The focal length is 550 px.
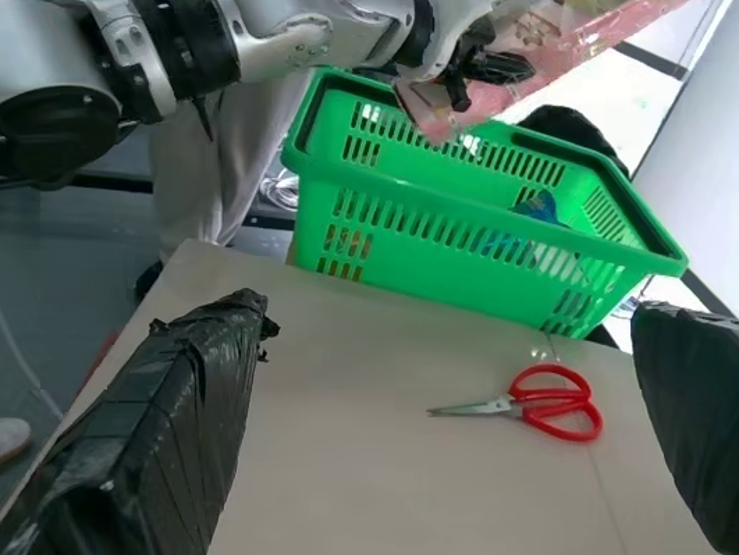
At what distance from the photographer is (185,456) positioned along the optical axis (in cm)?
6.7

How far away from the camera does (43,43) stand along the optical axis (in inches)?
9.81

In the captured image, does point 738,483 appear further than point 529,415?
No

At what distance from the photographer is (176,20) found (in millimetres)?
282

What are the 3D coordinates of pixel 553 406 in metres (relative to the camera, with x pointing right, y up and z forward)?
(0.154, -0.109, 0.454)

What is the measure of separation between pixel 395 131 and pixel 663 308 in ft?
2.107

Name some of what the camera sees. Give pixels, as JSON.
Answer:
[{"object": "green basket", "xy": [507, 223]}]

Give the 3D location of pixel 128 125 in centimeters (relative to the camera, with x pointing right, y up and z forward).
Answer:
(-12.8, 8.1, 29.7)

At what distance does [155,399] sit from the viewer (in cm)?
6.4

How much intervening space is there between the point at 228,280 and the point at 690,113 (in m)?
1.029

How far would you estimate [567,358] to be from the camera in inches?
20.81

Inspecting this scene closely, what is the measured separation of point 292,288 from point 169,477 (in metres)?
0.437

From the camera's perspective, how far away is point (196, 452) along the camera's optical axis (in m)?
0.071

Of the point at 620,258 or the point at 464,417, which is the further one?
the point at 620,258

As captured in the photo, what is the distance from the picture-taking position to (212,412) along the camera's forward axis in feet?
0.250

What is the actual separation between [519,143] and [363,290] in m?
0.337

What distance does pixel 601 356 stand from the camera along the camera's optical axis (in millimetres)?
548

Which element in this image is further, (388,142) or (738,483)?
(388,142)
